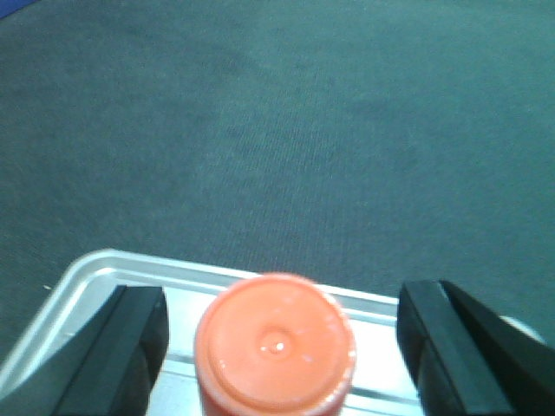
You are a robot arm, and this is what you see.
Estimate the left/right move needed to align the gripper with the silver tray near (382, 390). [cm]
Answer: Estimate: 4.6cm to the right.
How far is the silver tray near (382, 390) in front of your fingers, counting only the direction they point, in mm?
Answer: Approximately 43mm.
